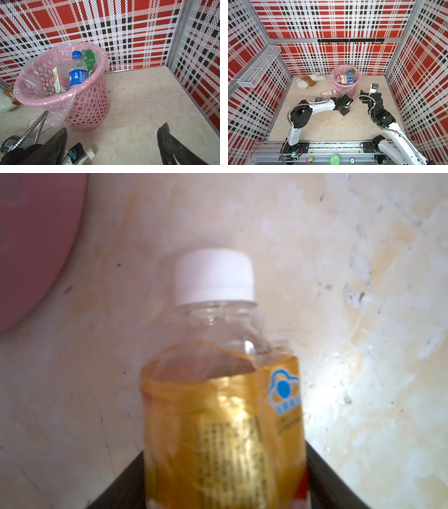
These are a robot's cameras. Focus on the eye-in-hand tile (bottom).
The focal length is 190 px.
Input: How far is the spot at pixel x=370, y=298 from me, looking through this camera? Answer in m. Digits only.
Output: 0.093
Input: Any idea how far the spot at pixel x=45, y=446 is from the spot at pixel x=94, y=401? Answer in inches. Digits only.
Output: 1.8
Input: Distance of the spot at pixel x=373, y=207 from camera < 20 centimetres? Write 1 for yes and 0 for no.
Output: 1
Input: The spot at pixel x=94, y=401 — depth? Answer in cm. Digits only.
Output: 11.2
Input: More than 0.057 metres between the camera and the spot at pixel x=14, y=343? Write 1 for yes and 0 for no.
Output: 1
